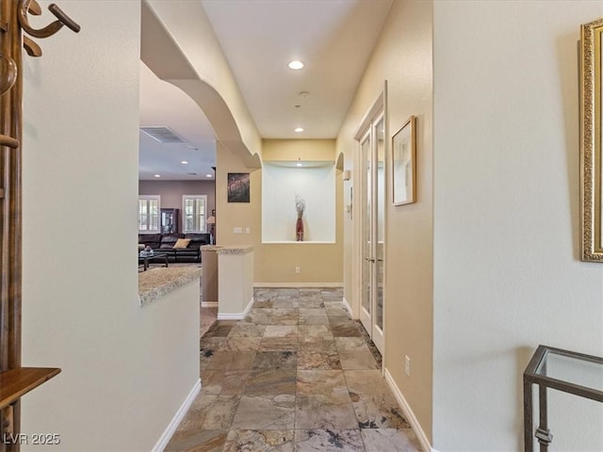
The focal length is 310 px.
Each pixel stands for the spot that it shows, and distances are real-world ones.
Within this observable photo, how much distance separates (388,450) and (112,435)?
1361 mm

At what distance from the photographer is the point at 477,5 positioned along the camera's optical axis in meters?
1.50

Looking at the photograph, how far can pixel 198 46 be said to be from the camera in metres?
2.24

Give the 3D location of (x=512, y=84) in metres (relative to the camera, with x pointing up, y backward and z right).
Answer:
(0.67, -1.46, 1.00)

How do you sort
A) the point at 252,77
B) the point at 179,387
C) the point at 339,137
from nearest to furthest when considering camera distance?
1. the point at 179,387
2. the point at 252,77
3. the point at 339,137

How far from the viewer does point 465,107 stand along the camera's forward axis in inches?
59.8

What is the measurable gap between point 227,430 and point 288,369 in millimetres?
855

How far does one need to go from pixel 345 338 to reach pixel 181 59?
117 inches

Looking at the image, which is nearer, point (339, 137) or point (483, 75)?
point (483, 75)

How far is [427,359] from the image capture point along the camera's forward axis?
1619 millimetres

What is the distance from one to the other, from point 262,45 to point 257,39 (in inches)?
4.4

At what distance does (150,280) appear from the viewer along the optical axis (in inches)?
69.3

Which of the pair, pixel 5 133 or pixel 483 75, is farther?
pixel 483 75

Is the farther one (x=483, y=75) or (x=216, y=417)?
(x=216, y=417)

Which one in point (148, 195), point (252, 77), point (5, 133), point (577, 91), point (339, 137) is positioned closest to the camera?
point (5, 133)

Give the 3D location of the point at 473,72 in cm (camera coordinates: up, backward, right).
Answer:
(76, -151, 85)

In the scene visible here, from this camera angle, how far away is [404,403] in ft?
6.45

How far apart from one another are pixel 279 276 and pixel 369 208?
3091mm

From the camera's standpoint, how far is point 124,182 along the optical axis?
1.31 metres

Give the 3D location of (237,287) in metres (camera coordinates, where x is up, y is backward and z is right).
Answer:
(-0.83, -4.10, -0.85)

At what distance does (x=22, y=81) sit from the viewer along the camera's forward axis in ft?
2.35

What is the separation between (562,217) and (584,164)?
0.24 meters

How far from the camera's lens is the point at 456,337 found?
153 centimetres
